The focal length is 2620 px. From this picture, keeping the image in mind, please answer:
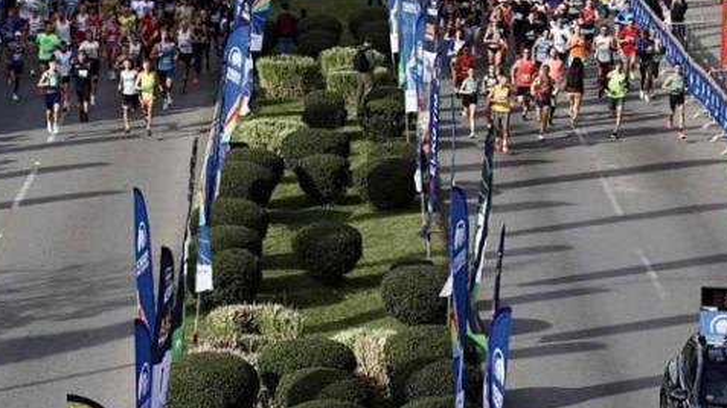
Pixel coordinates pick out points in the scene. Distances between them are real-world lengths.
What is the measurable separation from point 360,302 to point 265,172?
5898mm

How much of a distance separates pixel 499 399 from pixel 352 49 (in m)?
29.2

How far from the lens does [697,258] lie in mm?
37464

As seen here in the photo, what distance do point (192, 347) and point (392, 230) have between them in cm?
741

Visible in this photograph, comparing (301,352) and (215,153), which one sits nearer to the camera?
(301,352)

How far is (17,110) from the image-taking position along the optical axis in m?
49.0

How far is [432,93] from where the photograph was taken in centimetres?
4046

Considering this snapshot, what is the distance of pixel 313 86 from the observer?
167ft

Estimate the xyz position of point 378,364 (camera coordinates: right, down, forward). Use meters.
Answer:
(0.18, 1.89, 30.94)

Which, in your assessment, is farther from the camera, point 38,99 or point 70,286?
point 38,99

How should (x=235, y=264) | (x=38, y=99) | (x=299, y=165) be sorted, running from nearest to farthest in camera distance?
(x=235, y=264), (x=299, y=165), (x=38, y=99)

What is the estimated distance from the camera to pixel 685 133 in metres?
46.6

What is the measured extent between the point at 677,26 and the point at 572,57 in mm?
8244

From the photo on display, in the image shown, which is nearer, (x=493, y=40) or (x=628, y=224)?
(x=628, y=224)

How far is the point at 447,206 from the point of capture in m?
40.8

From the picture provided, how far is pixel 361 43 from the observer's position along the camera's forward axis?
180ft

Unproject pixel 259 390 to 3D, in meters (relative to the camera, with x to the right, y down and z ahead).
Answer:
(-1.16, 2.09, 29.40)

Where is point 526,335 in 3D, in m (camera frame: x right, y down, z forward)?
(2.06, 1.66, 33.19)

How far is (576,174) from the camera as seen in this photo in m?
43.4

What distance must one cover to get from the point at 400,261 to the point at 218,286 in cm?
379

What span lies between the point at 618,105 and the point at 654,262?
9544 mm

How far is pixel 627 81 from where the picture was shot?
4838 centimetres

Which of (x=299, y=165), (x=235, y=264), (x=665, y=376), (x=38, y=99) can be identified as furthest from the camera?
(x=38, y=99)
